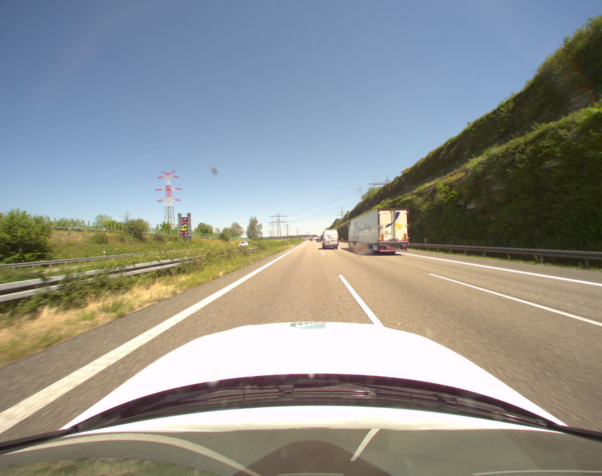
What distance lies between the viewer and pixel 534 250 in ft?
40.4

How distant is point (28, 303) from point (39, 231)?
26.9 metres

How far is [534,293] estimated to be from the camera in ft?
19.3

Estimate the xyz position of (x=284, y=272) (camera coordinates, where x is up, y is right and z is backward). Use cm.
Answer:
(-161, -95, -1013)

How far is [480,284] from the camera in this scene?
7.04 metres

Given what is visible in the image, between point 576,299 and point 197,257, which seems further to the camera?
point 197,257

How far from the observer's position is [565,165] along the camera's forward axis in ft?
45.2

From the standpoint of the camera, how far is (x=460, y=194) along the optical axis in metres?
23.8

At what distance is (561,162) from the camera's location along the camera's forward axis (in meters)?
13.8

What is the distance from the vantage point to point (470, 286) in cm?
678

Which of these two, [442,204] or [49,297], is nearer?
[49,297]

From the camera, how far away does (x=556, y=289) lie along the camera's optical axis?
621 cm

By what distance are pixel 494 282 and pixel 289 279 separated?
683 centimetres

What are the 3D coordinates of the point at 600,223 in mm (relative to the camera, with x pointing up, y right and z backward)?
(650, 15277, -11633)

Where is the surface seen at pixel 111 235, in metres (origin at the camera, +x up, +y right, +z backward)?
(0.26, -30.60, -35.62)

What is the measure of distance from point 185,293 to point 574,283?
38.5ft

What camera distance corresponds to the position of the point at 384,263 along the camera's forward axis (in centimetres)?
1312

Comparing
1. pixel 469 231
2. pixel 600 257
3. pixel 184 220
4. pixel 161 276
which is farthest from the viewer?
pixel 184 220

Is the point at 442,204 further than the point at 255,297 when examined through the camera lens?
Yes

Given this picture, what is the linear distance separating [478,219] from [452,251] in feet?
12.5

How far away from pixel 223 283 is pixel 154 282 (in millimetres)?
2233

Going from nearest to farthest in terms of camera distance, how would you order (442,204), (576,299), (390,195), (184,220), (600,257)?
(576,299)
(600,257)
(442,204)
(184,220)
(390,195)

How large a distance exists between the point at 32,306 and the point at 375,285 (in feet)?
26.3
